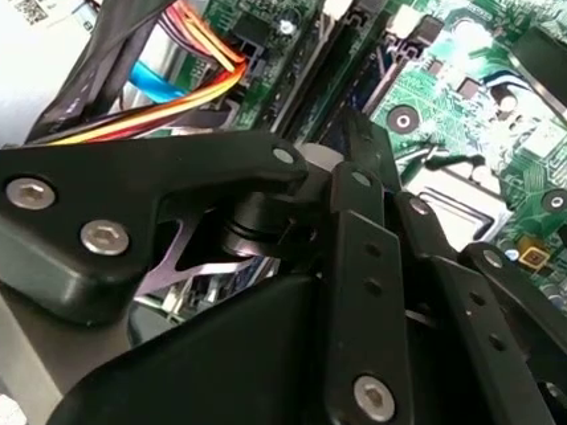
Is point (171, 342) at less than 10 centimetres from the camera?
A. No B. Yes
Answer:
B.
Work out how far point (338, 322) is from point (262, 170).
A. 7.6 centimetres B. 4.2 centimetres C. 25.5 centimetres D. 13.9 centimetres
Answer:
B.
Depth estimate for point (555, 35), please.
A. 16.8 centimetres B. 8.8 centimetres
Answer:
A.
depth from camera for point (493, 310)
A. 14.5 centimetres B. 3.7 centimetres C. 9.2 centimetres D. 5.9 centimetres
Answer:
C.
Distance, point (493, 310) to point (334, 364)?
A. 1.0 centimetres B. 4.0 centimetres C. 2.0 centimetres D. 8.0 centimetres
Answer:
B.
Verify: point (338, 322) has smaller depth from the camera than point (262, 170).
A. No B. Yes
Answer:
B.
For the log: distance between point (555, 35) and point (565, 301)?
A. 26.2 centimetres B. 13.1 centimetres
Answer:
B.
checking depth order, point (334, 364) or point (565, 301) nearer the camera?
A. point (334, 364) B. point (565, 301)
Answer:
A.
